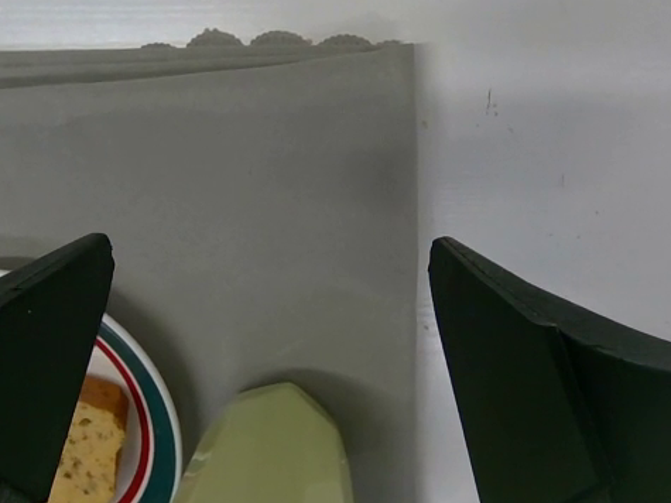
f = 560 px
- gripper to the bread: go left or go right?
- Left
